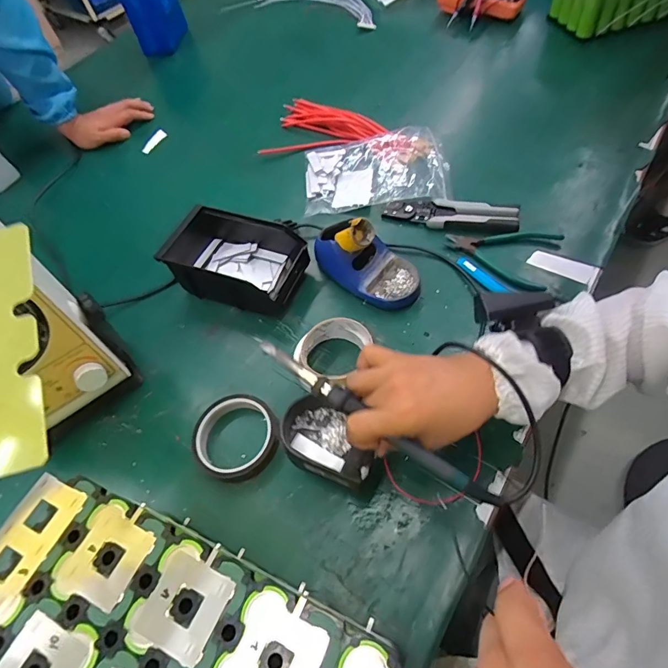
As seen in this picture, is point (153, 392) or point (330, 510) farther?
point (153, 392)

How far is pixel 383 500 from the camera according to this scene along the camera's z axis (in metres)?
0.447

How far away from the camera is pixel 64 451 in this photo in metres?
0.520

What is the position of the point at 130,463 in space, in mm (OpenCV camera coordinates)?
(-225, 143, 507)

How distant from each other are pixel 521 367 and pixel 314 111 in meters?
0.634

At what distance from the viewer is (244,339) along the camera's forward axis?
0.569m

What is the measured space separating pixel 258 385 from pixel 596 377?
0.358 meters

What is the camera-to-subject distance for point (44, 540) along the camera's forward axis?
336mm

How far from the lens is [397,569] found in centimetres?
41.0

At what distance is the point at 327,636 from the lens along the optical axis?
0.276 m

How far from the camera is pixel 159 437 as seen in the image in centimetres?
52.1

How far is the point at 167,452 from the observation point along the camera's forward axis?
51.1 centimetres

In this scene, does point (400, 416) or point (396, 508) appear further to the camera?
point (396, 508)

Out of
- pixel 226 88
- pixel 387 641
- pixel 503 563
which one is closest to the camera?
pixel 387 641

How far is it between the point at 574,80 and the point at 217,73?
0.780m

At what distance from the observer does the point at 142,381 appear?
0.558 metres

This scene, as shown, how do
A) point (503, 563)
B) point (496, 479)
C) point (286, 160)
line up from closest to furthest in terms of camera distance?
1. point (496, 479)
2. point (503, 563)
3. point (286, 160)

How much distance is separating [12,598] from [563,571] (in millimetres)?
503

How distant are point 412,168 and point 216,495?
0.517 meters

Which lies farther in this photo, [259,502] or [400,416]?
[259,502]

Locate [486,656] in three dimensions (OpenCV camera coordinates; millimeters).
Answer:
(66, 139, 193)

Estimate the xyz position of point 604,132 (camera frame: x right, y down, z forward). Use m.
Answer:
(0.541, -0.404, 0.833)

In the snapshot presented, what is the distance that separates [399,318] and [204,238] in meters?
0.309
